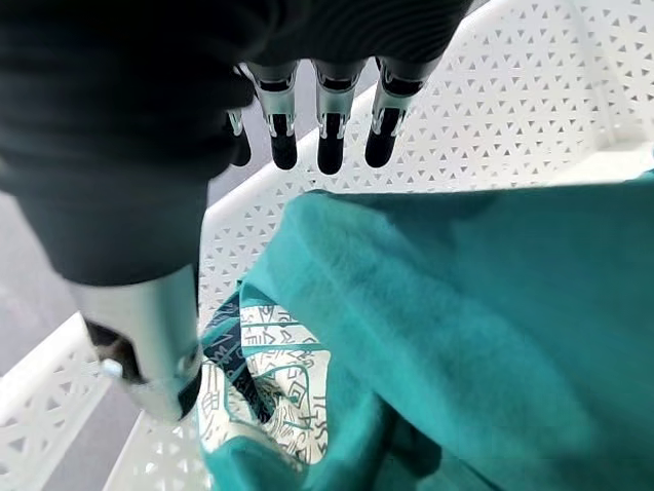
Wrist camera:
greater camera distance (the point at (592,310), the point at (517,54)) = the point at (517,54)
